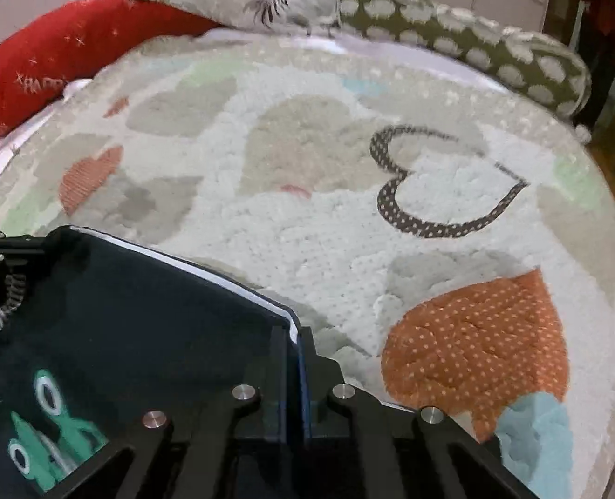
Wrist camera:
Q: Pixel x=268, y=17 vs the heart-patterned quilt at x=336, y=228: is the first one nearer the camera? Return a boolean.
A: False
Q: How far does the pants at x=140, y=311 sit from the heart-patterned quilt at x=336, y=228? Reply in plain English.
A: Somewhere around 0.120 m.
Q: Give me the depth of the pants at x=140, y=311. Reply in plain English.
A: The camera is 0.135 m from the pants at x=140, y=311.
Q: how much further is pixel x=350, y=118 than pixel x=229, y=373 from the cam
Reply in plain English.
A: Just about 0.099 m.
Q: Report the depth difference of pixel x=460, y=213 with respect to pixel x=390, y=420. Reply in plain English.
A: Pixel x=460, y=213 is 0.097 m farther back.
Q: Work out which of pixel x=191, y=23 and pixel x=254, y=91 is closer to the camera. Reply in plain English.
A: Pixel x=254, y=91 is closer to the camera.
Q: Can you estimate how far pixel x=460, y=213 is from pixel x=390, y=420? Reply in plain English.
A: About 0.139 m apart.
